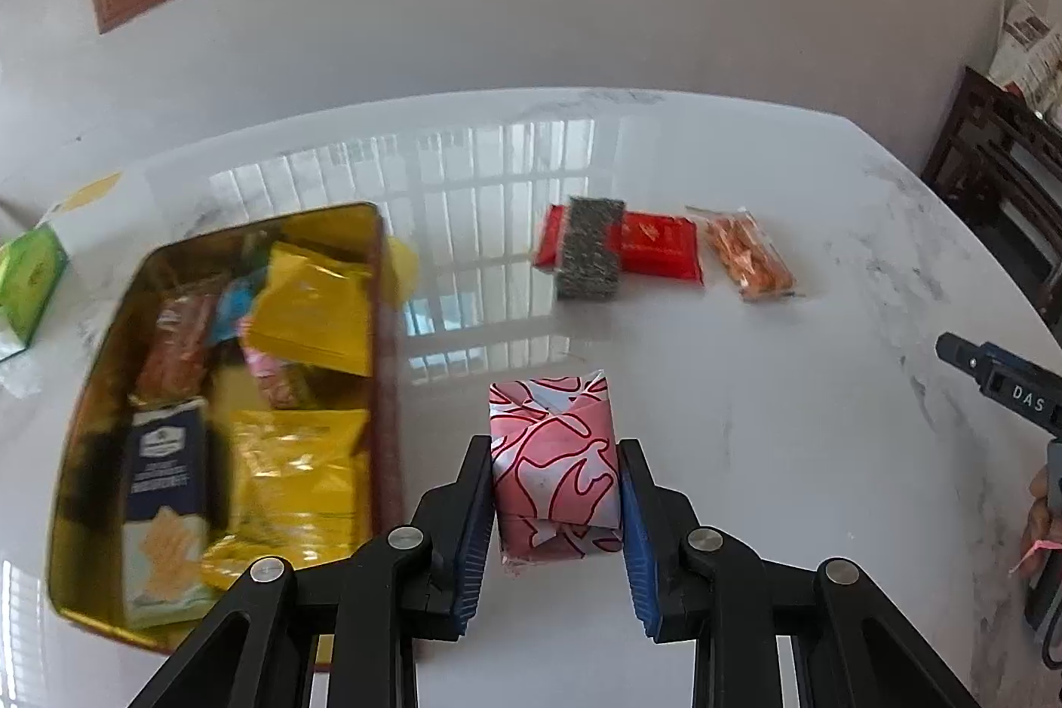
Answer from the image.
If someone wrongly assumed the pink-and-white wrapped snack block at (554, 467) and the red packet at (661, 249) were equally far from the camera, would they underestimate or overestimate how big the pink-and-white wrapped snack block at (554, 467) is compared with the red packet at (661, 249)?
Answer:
overestimate
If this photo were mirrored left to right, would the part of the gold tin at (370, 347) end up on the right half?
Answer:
yes
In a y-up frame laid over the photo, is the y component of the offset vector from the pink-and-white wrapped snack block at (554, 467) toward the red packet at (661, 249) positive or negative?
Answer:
positive
